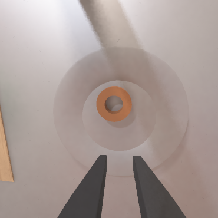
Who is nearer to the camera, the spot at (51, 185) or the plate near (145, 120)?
The plate near (145, 120).
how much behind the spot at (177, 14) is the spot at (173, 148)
Around 33 mm.
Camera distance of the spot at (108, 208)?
Around 310 mm.
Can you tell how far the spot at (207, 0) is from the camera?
Around 200 mm.
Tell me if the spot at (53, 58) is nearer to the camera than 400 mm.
Yes.
